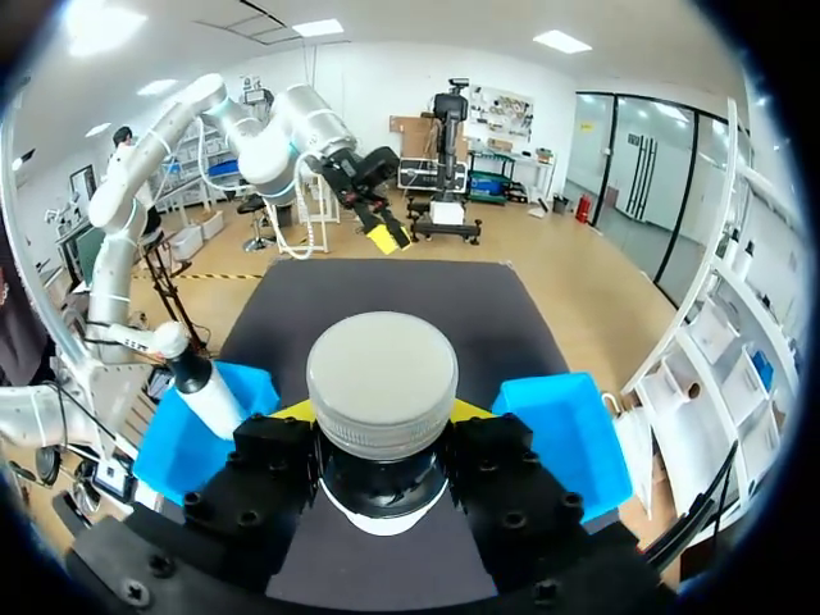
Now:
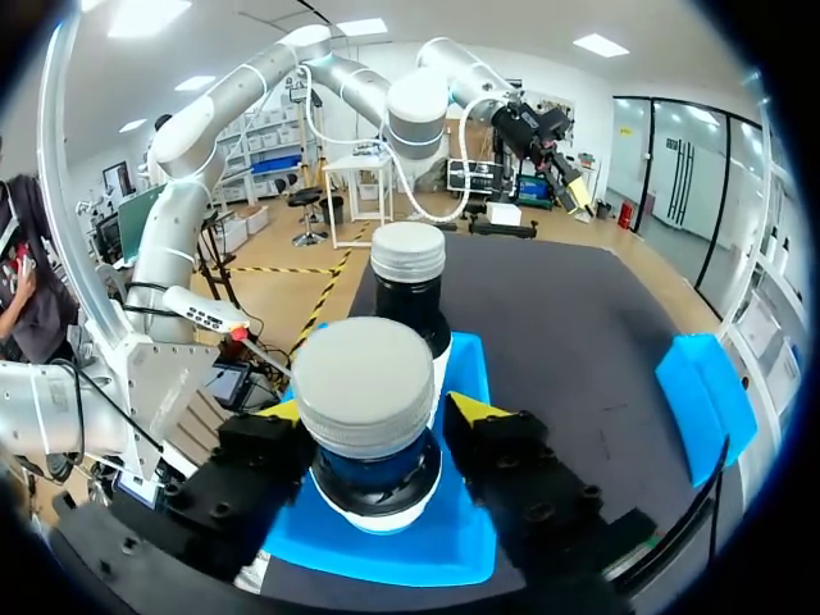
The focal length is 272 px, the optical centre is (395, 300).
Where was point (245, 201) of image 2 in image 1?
[202, 205]
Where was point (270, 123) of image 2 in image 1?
hidden
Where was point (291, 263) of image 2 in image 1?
[240, 269]
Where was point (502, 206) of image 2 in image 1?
[445, 206]
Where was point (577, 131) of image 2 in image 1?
[535, 126]
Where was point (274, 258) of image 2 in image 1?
[226, 264]
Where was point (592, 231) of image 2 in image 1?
[547, 225]
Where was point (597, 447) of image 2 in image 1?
hidden
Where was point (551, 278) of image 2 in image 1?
[408, 303]
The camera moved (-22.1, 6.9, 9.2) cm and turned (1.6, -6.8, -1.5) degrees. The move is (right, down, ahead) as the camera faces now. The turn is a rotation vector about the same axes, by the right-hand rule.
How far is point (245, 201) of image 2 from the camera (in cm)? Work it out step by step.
Match in image 1: (202, 205)
Lens distortion: too large to triangulate
Depth ~ 366.2 cm
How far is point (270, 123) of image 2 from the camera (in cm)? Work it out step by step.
Match in image 1: hidden, so can't triangulate
Depth ~ 321.5 cm
